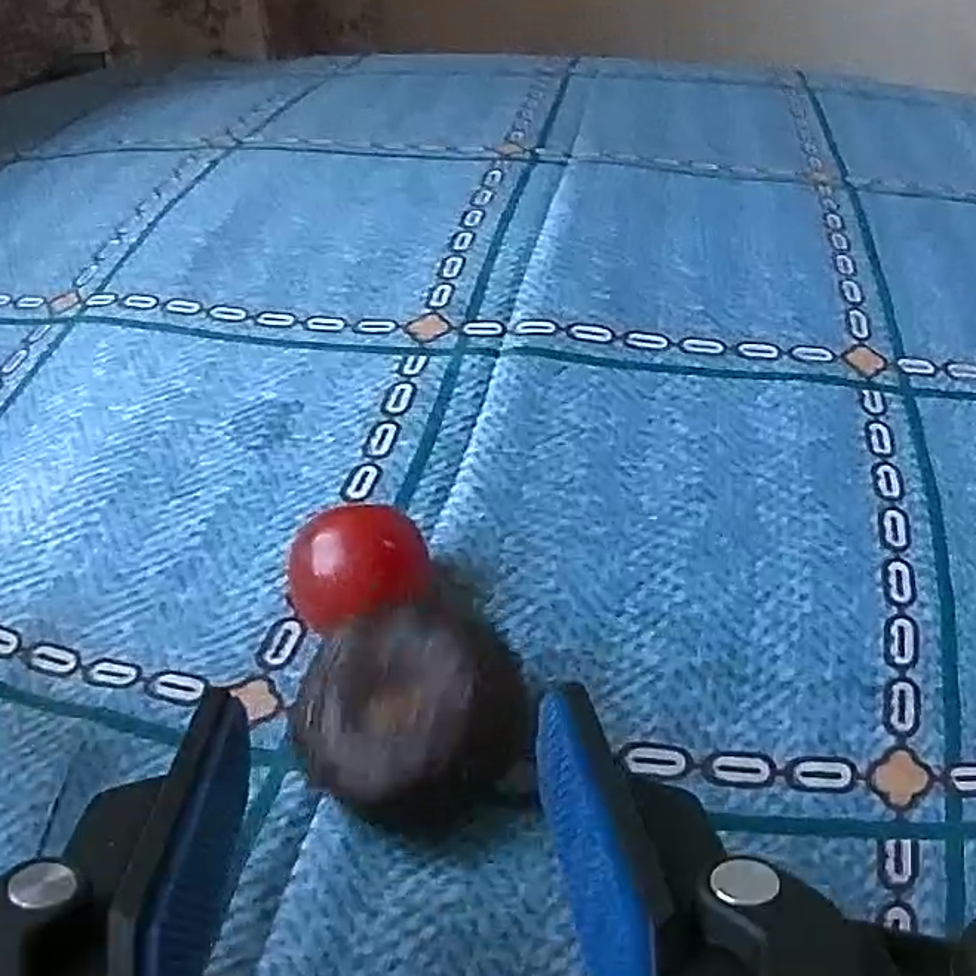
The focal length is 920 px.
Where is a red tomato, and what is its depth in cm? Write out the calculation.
Location: (356, 559)
Endpoints: (288, 587), (418, 534)
Apparent span = √((418 − 288)² + (587 − 534)²) = 140 px
Actual span ≈ 2.8 cm
Depth = focal length × actual span / apparent span = 920 × 2.8 / 140 = 18.4 cm
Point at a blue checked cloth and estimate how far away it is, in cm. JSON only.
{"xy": [975, 493], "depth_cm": 19.1}
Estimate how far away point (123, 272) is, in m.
0.304
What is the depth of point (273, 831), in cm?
15.5
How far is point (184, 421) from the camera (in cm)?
24.5
